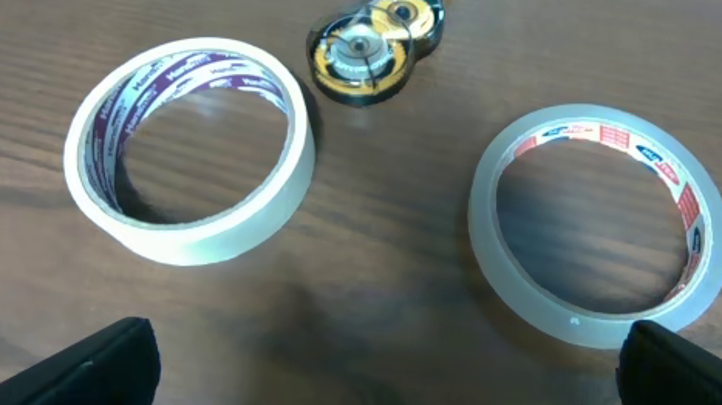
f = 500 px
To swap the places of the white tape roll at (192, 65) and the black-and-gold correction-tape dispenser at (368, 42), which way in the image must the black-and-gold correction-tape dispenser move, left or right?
left
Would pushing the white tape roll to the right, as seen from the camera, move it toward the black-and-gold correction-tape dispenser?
yes
